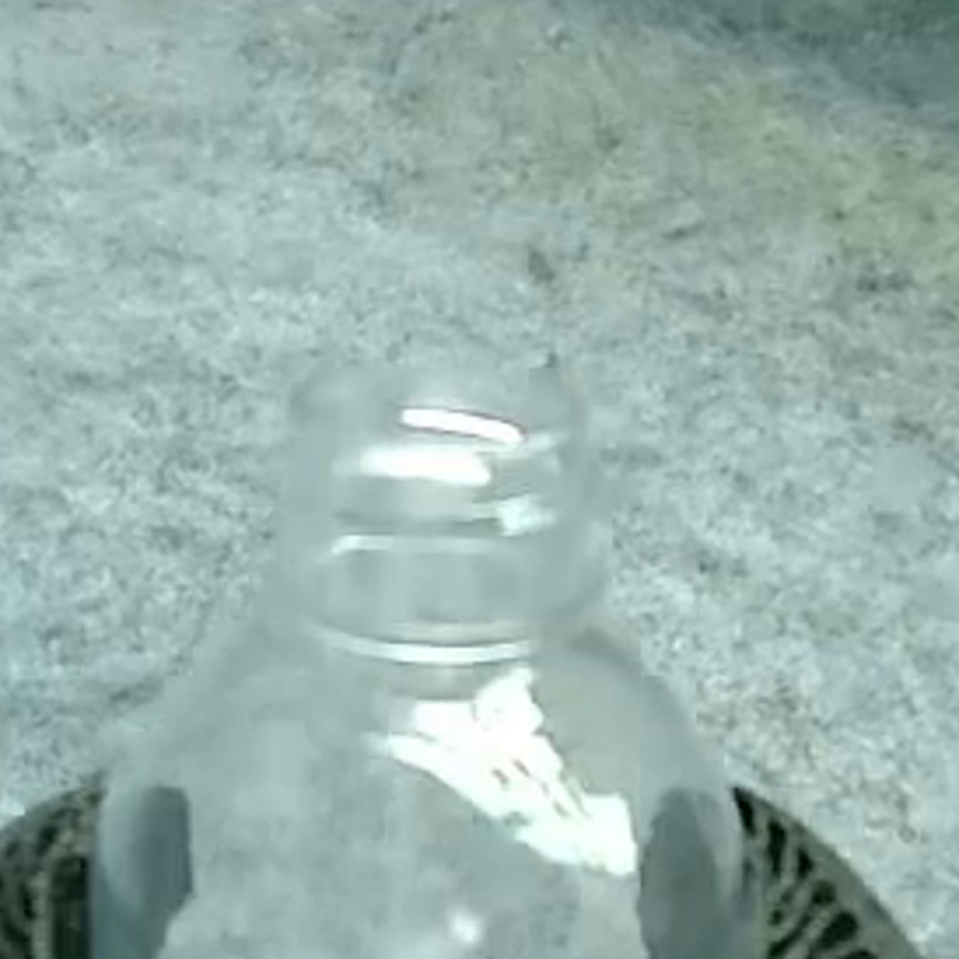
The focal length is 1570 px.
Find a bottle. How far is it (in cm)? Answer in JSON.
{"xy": [418, 946], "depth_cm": 10.2}
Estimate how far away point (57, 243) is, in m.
0.277
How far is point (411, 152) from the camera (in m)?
0.287
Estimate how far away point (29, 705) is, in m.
0.222
